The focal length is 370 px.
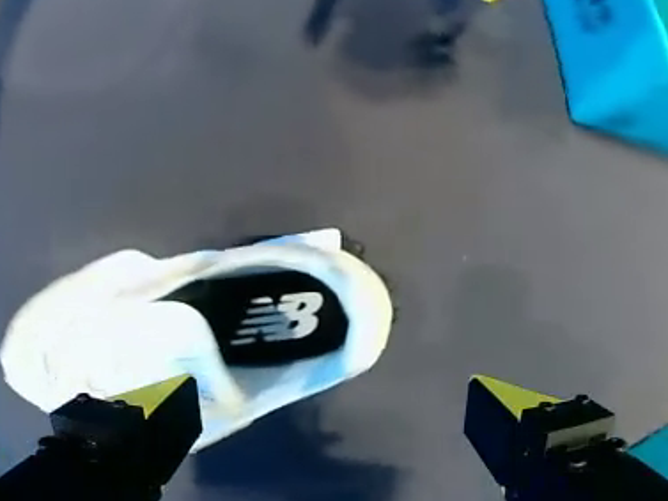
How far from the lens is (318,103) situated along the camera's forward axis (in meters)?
0.274

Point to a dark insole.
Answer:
(277,326)

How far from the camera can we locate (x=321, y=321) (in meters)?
0.230

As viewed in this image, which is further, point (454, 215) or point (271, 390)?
point (454, 215)

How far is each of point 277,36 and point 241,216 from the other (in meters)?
0.153

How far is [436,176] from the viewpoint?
0.945 feet

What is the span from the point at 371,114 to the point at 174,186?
0.162 metres

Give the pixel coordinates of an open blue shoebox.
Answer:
(649, 23)

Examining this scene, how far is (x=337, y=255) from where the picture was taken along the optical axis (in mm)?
186

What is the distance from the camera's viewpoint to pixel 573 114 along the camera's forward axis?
0.303 metres

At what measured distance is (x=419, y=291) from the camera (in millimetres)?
287

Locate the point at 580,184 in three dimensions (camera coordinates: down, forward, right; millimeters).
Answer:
(-65, 311, 247)

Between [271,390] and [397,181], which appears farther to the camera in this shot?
[397,181]

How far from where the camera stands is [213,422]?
0.166 metres

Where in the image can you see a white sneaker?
(197,333)

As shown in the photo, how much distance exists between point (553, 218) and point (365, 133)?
0.633ft

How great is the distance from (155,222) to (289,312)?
0.125 metres

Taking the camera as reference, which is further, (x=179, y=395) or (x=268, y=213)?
(x=268, y=213)

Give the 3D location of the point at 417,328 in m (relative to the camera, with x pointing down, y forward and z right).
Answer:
(0.062, 0.287, 0.066)

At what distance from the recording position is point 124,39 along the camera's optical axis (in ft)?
0.817
